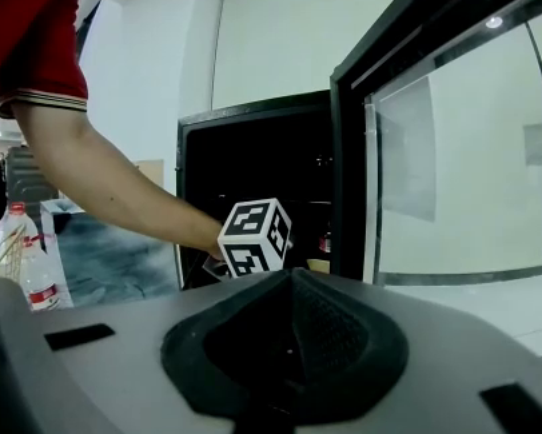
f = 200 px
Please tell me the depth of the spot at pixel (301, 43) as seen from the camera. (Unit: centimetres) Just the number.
76.6
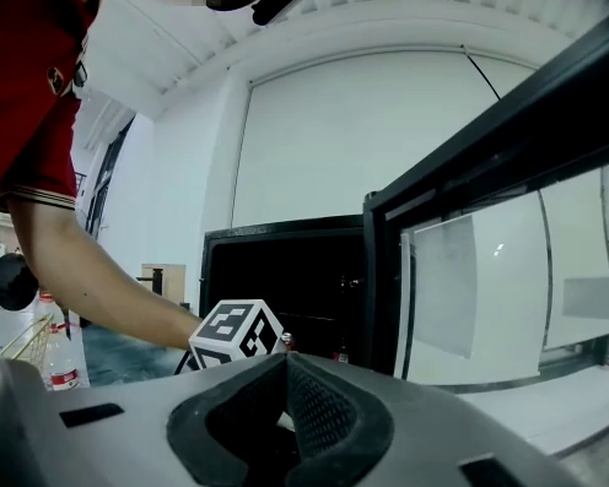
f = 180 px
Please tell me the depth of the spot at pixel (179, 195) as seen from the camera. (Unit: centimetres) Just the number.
112.7
